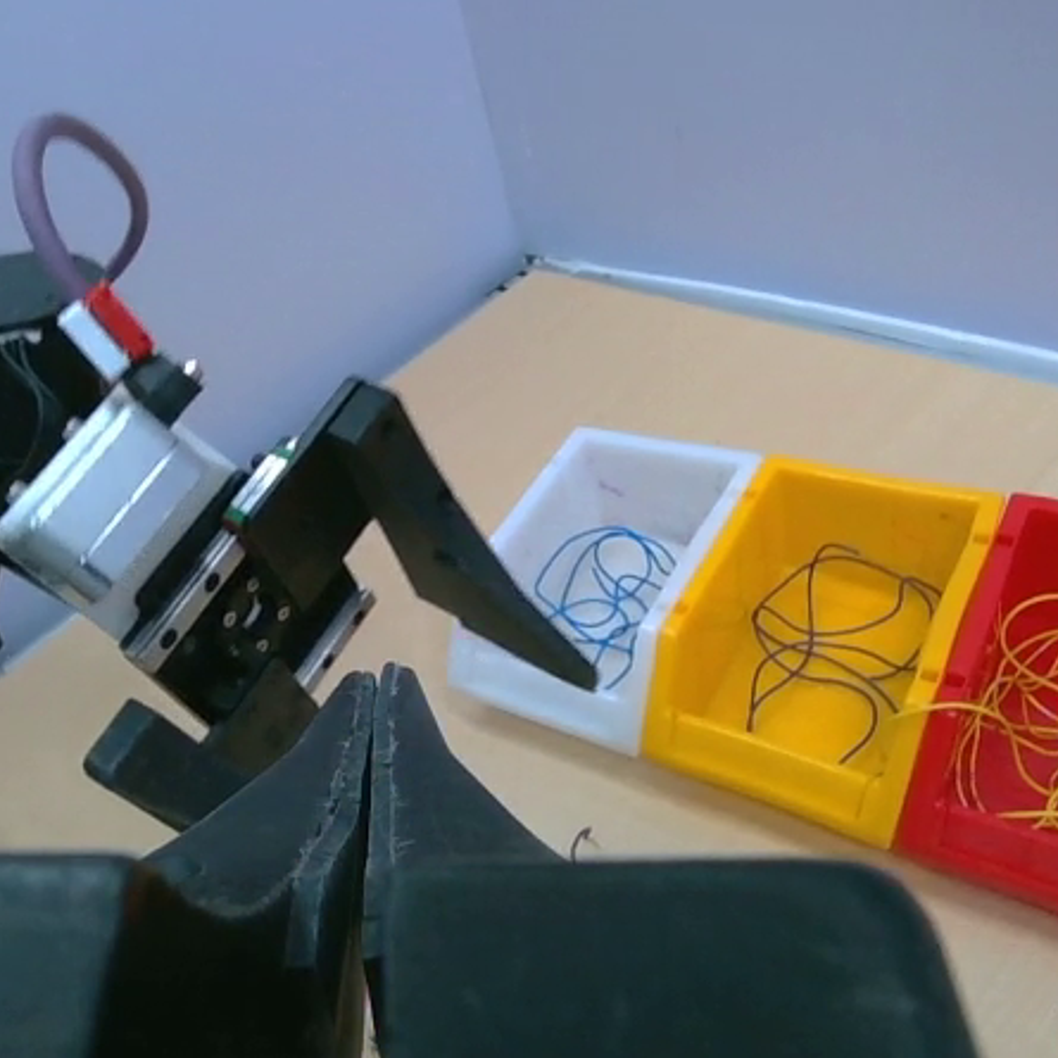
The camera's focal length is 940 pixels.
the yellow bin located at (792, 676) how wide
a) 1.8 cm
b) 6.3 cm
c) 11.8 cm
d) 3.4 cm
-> c
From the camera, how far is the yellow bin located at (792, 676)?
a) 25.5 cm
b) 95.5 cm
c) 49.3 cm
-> c
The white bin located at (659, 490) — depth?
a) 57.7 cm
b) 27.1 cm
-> a
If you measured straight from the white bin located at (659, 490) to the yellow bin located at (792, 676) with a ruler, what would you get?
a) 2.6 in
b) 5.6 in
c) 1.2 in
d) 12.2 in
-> b
